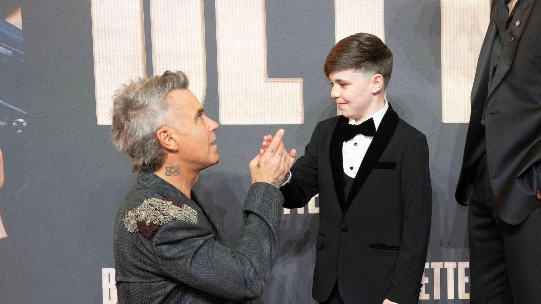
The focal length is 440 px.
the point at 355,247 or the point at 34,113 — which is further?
the point at 34,113

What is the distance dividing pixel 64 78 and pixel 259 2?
1.11m

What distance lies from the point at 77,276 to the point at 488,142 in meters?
2.12

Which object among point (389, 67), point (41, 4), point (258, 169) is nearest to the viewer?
point (258, 169)

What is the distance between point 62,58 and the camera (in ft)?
7.70

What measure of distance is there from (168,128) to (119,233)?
36 cm

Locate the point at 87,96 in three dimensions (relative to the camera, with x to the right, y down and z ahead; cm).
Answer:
(-97, -30, 236)

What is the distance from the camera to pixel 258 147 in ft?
7.84

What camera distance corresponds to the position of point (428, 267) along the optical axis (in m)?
2.42

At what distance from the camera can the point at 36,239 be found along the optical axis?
7.81ft

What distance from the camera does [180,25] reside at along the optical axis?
7.69 ft

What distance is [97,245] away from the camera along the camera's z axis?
2.41 meters

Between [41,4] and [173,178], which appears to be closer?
[173,178]

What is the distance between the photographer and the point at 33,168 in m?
2.37

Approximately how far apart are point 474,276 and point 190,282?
1171mm

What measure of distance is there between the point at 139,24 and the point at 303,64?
0.89 metres

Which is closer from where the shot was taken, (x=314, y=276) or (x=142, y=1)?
(x=314, y=276)

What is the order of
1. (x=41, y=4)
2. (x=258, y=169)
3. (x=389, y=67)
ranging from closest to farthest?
(x=258, y=169)
(x=389, y=67)
(x=41, y=4)

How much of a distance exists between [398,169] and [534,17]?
69 cm

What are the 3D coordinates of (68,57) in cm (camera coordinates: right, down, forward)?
(-107, -50, 235)

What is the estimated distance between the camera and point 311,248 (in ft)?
7.97

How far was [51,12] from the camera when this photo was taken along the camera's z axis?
92.2 inches

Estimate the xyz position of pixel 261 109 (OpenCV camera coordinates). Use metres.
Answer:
(-0.05, -0.22, 2.37)
